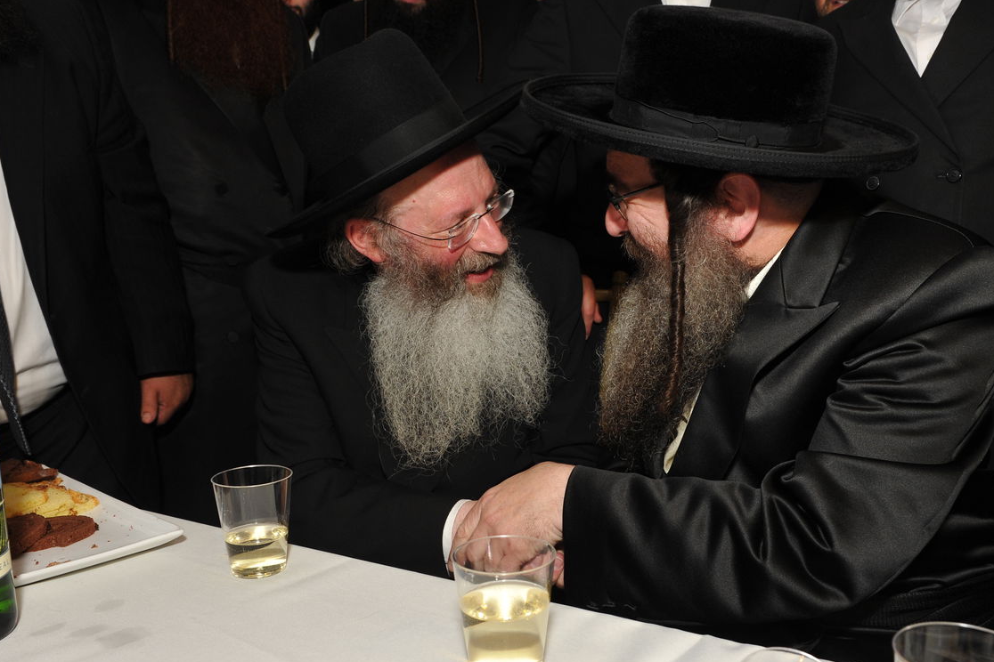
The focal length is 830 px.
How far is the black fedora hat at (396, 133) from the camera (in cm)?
91.2
